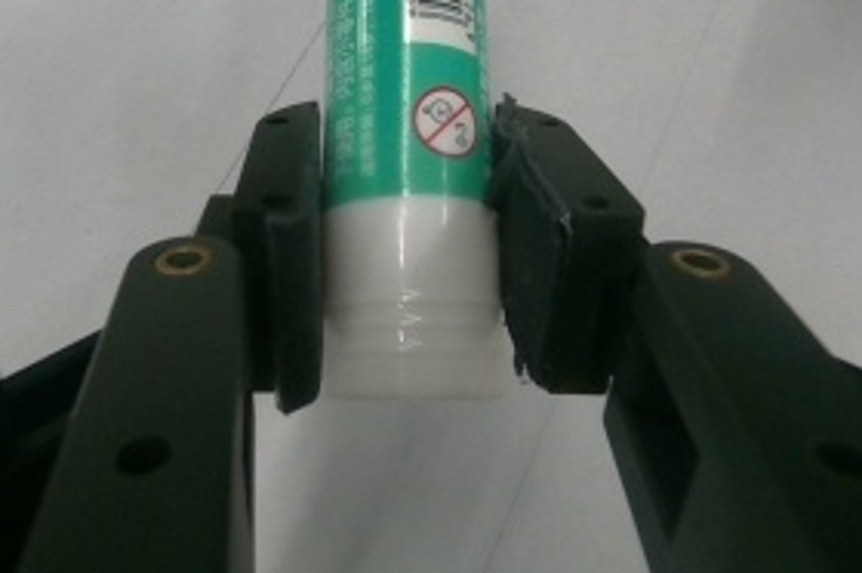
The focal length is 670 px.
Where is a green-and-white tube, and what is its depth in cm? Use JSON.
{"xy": [401, 41], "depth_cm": 8.6}
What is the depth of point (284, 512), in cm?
14.1
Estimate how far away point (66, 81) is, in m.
0.169
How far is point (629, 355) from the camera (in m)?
0.074
